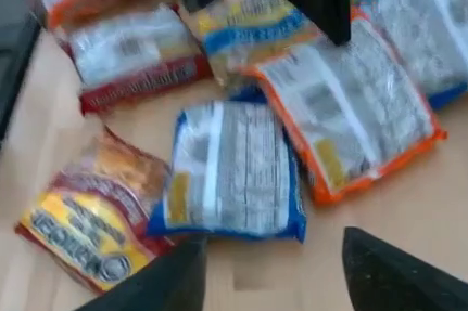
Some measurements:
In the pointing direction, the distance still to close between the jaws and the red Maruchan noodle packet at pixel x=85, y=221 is 141 mm.
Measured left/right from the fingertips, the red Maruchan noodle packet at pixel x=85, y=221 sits 125 mm left.
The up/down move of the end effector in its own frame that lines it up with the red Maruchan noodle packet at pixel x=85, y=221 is 57 mm down.
